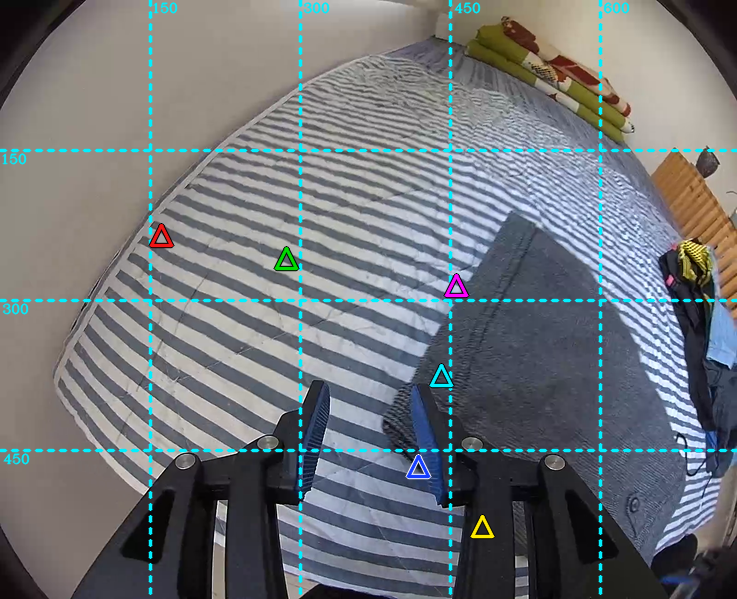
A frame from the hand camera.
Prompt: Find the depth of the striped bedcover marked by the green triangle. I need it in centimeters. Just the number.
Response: 24.9

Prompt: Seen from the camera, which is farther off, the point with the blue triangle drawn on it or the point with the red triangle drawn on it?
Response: point with the red triangle drawn on it

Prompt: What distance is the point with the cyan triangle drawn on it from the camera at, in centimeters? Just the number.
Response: 20.3

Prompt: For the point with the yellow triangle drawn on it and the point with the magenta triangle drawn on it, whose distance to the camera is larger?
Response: point with the magenta triangle drawn on it

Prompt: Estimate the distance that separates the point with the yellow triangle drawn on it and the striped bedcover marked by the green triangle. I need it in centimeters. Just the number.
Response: 24.7

